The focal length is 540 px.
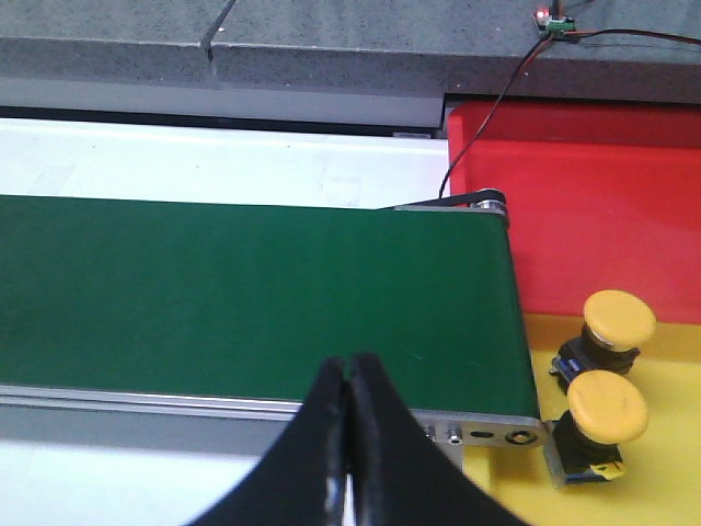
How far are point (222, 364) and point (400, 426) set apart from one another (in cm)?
22.8

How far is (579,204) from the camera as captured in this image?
47.5 cm

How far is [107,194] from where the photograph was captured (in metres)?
0.49

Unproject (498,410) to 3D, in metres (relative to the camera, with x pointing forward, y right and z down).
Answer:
(0.275, 0.077, 0.081)

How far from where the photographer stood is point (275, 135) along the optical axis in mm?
556

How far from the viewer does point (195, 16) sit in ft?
1.71

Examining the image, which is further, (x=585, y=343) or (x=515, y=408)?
(x=585, y=343)

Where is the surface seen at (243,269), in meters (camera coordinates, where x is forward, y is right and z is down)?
(0.342, -0.066, 0.012)

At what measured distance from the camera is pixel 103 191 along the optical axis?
1.632 feet

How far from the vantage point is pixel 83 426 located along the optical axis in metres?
0.34

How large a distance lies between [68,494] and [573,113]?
49.9 centimetres

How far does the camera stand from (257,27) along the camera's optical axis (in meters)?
0.51

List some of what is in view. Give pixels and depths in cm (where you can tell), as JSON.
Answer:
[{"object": "black cable", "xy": [489, 116]}, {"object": "red tray", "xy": [592, 197], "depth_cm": 48.0}, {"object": "yellow tray", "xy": [657, 482], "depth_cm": 31.3}]

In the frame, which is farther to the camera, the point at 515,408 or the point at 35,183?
the point at 35,183

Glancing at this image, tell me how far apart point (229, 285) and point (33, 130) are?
0.37 m

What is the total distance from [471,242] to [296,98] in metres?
0.27

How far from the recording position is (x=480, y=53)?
0.47m
